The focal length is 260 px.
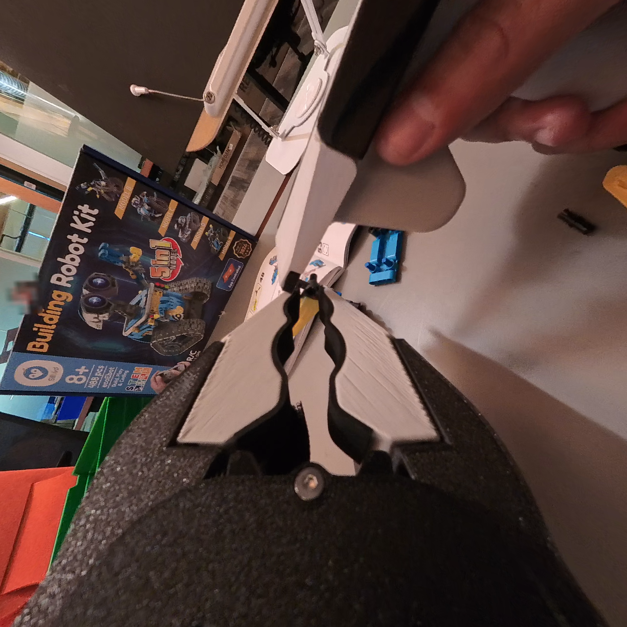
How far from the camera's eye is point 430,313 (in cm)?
17.4

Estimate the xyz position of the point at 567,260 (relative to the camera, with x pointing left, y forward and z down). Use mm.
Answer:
(-125, 129, -26)

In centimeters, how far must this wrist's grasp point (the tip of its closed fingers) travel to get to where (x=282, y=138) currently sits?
42.7

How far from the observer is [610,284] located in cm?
11.6

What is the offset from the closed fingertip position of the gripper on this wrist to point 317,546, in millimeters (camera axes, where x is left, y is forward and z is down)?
(-1, -109, 53)

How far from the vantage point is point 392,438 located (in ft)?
0.209

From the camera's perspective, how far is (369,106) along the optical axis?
0.067m

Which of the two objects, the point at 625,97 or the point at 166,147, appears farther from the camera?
the point at 166,147

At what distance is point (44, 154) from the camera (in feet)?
8.833

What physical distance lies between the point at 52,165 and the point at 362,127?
13.426 feet

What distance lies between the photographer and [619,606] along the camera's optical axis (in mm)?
91

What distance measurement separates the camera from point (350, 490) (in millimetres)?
51

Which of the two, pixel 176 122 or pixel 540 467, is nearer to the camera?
pixel 540 467

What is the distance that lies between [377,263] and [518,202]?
0.093 metres

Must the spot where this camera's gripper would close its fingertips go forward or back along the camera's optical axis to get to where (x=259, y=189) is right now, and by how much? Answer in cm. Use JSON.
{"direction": "forward", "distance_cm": 34.2}

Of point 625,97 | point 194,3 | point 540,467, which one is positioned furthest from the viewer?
point 194,3

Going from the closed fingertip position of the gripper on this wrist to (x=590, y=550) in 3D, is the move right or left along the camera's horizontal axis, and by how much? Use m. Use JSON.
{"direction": "right", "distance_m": 0.104}

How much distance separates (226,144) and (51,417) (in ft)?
13.845

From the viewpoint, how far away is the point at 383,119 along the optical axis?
0.244ft

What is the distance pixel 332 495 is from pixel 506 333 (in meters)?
0.135

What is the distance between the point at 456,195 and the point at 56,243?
396mm

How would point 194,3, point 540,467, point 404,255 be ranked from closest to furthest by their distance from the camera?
point 540,467 → point 404,255 → point 194,3

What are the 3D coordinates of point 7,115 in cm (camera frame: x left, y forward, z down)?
(315.8, 271.3, -204.0)

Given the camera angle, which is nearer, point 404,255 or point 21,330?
point 404,255

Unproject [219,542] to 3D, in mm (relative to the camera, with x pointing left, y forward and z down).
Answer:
(16, 44, 38)

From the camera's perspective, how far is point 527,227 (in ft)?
0.479

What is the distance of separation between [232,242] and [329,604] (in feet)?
1.361
